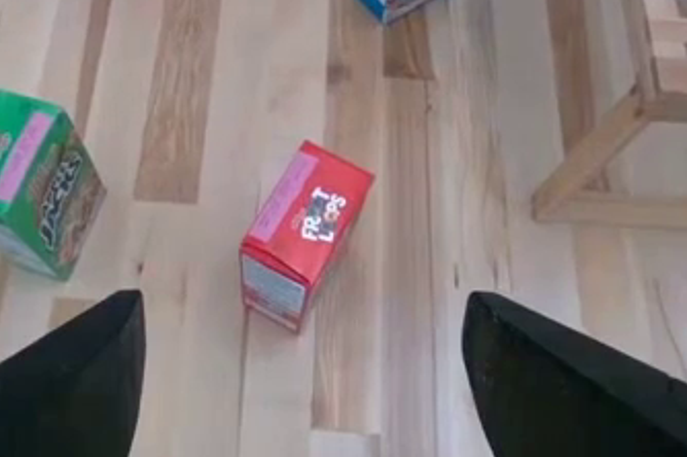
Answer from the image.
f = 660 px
Q1. If the hand keeps moving straight where it points, how far until the fingertips are level with the red box at x=301, y=231? (Unit: cm) Answer in JSON.
A1. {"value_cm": 21.7}

Q2. Is the gripper lined up with the red box at x=301, y=231 to within 4 centimeters? Answer in JSON.
A2. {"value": false}

